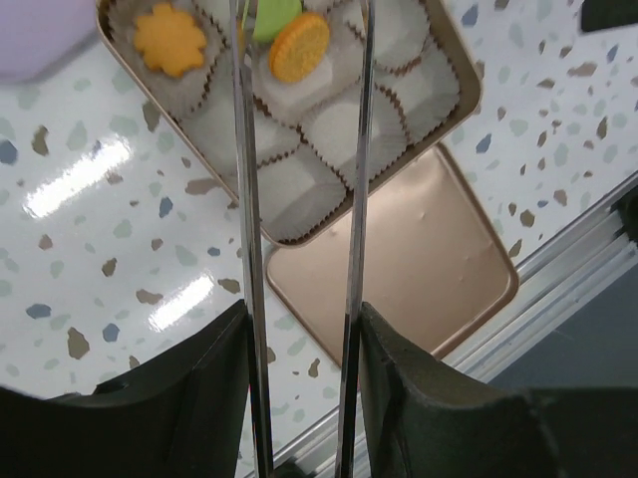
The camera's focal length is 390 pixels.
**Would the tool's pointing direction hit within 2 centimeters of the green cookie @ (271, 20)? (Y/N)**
N.

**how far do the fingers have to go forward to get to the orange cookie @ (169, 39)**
~18 centimeters.

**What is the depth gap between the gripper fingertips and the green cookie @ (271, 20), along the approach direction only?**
~19 centimeters.

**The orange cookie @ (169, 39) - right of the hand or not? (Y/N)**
N.

